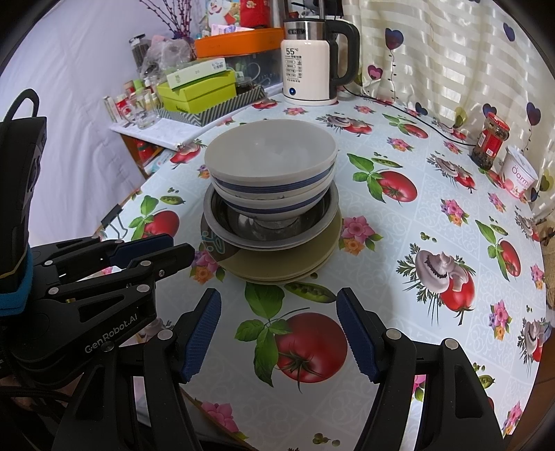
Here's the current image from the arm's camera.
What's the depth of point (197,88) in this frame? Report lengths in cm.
39.7 centimetres
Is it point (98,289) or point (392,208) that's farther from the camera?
Point (392,208)
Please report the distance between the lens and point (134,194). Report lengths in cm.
32.2 centimetres
